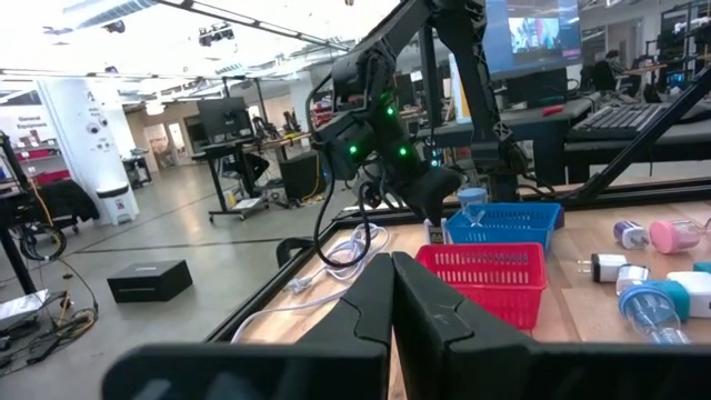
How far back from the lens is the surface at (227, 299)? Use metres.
2.44
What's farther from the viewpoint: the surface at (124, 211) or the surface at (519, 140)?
surface at (124, 211)
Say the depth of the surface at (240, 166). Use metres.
4.31
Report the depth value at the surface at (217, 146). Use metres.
3.77
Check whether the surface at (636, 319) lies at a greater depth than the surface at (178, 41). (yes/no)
No.
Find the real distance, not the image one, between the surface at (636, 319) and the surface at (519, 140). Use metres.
0.72
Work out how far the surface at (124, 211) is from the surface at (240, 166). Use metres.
2.04
